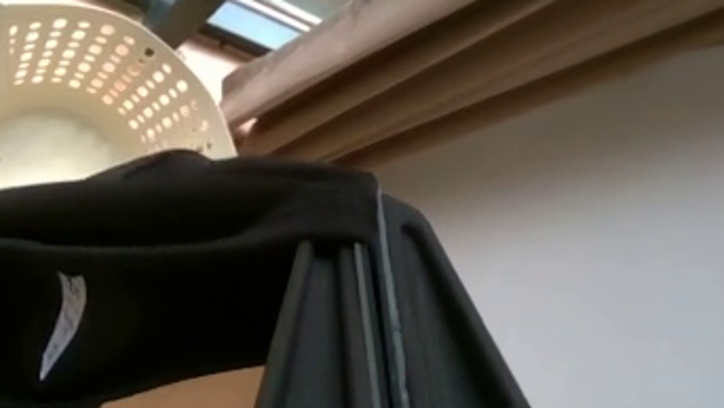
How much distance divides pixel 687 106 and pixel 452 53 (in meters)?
0.287

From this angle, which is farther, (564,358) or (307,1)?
(307,1)

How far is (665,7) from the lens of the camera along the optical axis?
0.752 metres

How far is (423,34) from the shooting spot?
34.58 inches

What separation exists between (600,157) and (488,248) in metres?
0.218

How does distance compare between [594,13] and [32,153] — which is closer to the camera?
[594,13]

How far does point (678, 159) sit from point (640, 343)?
8.84 inches

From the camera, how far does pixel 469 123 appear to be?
115.2cm

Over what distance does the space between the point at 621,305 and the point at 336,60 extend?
49.4 cm

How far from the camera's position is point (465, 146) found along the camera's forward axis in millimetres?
1169

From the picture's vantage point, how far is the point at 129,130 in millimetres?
1172

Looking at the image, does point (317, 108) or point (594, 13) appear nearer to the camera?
point (594, 13)

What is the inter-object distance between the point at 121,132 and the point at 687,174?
87.9 cm

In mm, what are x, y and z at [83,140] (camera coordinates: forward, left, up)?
(1177, 491, 111)

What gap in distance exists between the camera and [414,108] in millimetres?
1000

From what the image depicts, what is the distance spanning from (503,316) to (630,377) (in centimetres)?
21.9

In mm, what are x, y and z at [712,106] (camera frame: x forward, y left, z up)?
(831, -406, 112)

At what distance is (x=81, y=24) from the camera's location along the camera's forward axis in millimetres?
969

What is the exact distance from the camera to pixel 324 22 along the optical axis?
1.039 metres

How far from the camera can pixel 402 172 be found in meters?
1.295

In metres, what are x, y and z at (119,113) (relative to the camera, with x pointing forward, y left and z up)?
(1.157, 0.418, 0.156)
